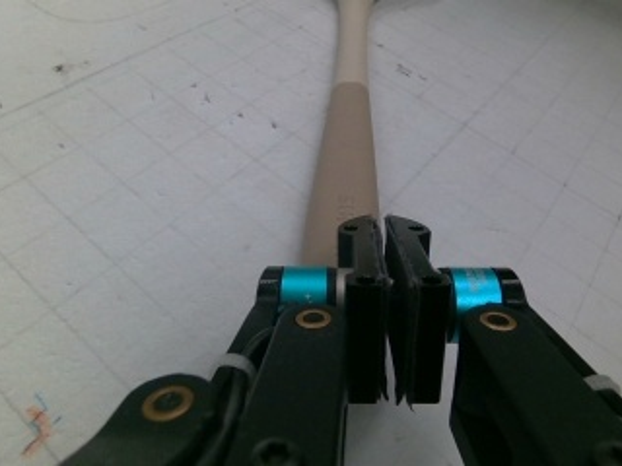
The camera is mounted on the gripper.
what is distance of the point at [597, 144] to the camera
18.2cm
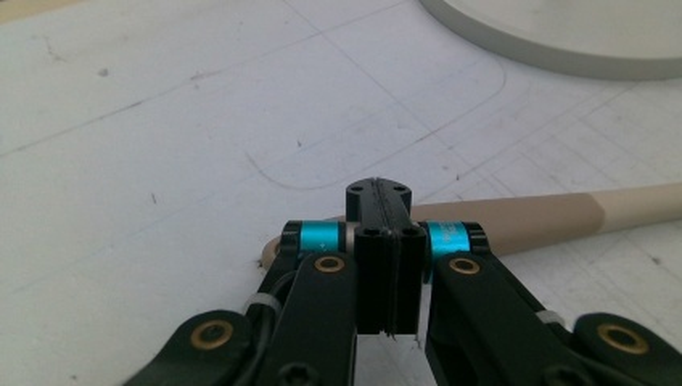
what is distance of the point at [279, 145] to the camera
16.0cm
